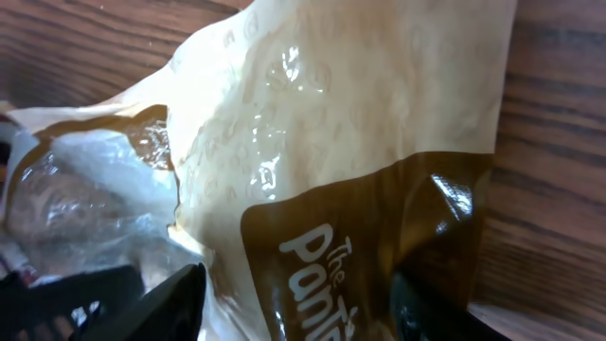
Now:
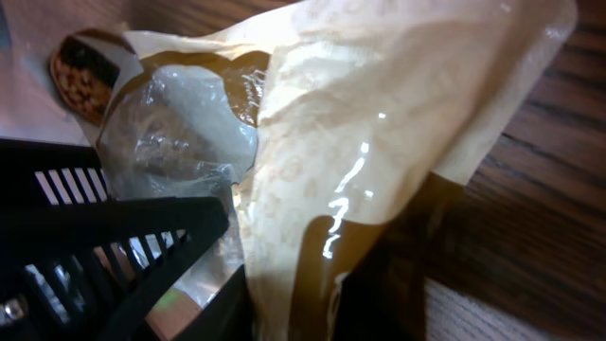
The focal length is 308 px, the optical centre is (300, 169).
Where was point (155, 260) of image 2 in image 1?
moved
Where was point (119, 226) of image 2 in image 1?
moved
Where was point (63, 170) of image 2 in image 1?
out of view
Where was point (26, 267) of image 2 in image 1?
out of view
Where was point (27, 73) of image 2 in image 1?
out of view
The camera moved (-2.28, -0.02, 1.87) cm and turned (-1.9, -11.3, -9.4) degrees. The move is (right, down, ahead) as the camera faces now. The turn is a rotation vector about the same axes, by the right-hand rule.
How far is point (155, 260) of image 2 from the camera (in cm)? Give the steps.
Match in image 1: it moved, so can't triangulate
Depth by eye: about 10.5 cm
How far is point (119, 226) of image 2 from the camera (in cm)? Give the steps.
Match in image 1: it moved, so can't triangulate
Depth by eye: about 9.1 cm
